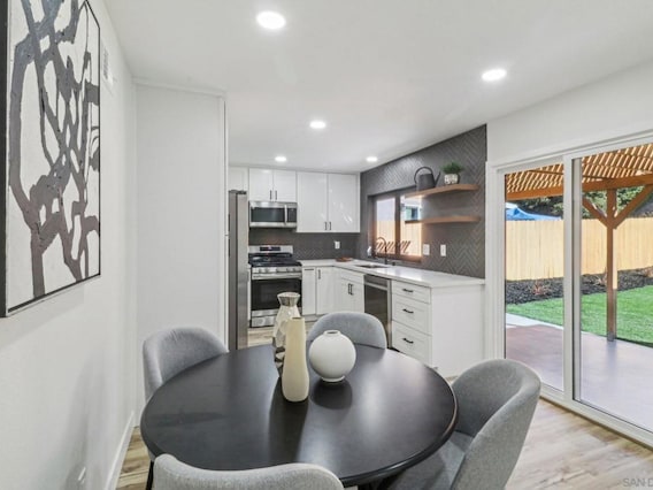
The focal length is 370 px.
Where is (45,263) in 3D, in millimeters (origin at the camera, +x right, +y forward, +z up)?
(-757, 1028, -51)

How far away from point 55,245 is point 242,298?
8.82 feet

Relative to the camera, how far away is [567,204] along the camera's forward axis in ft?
9.14

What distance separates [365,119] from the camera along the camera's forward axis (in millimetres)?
3411

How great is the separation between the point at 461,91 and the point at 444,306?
181cm

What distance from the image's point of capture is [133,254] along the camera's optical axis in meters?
2.57

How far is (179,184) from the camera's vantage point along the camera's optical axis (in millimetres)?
2703

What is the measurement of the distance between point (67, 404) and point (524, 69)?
2.96m

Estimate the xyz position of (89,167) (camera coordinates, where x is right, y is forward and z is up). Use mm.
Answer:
(-929, 1488, 305)

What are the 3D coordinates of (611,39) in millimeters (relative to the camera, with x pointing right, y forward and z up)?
(1581, 1980, 1139)

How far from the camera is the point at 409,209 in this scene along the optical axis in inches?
192

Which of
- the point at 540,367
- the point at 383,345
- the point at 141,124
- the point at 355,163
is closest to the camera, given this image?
the point at 383,345

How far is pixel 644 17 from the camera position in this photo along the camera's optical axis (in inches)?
69.8

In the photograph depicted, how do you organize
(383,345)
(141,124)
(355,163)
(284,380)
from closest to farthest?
(284,380), (383,345), (141,124), (355,163)

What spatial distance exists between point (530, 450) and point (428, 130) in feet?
9.44

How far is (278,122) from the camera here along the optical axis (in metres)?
3.53

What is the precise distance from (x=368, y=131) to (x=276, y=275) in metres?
2.45

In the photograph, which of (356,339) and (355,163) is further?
(355,163)

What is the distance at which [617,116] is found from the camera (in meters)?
2.37

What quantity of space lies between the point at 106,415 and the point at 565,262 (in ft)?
10.4

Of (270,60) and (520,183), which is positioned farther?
(520,183)

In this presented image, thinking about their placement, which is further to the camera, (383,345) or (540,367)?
(540,367)

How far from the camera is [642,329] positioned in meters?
2.39
